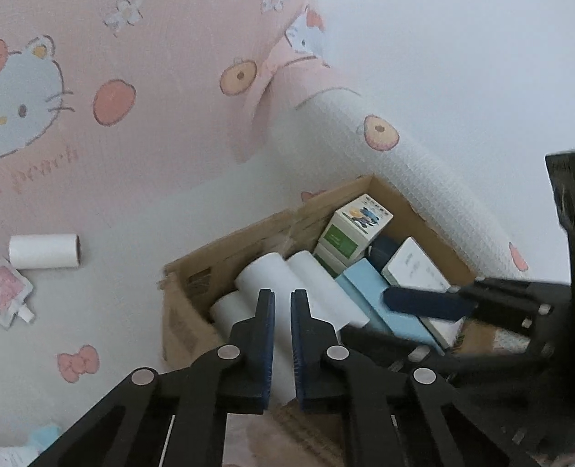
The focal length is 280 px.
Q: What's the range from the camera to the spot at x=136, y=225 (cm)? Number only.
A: 37.5
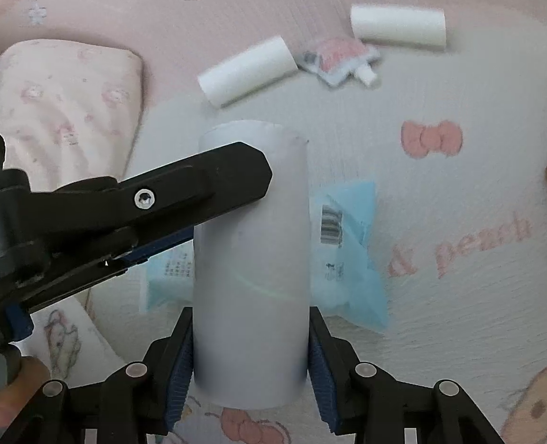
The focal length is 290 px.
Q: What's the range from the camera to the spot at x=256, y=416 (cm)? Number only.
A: 16.7
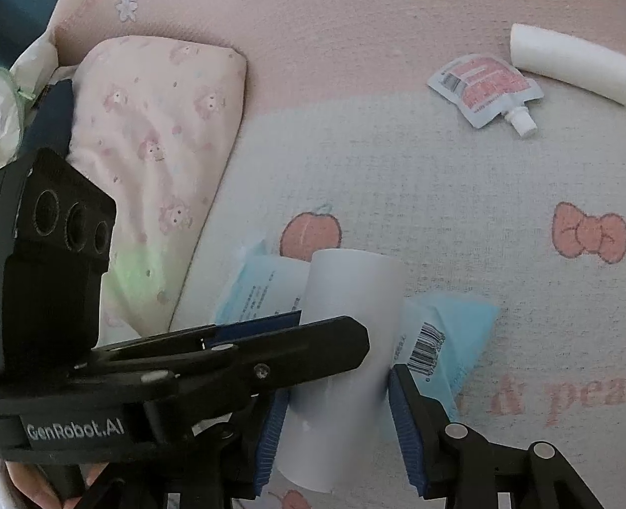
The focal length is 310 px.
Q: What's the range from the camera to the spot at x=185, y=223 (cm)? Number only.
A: 30.9
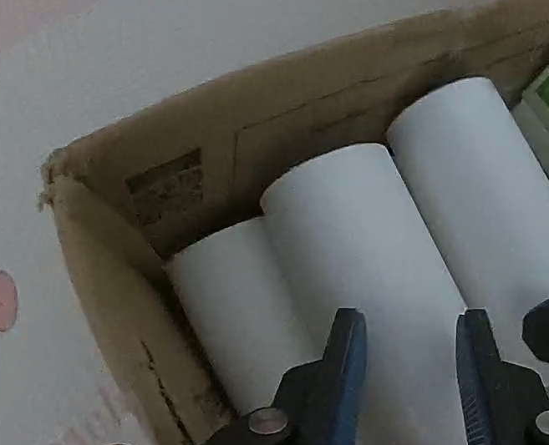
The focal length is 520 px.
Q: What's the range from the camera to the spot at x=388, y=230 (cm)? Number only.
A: 14.4
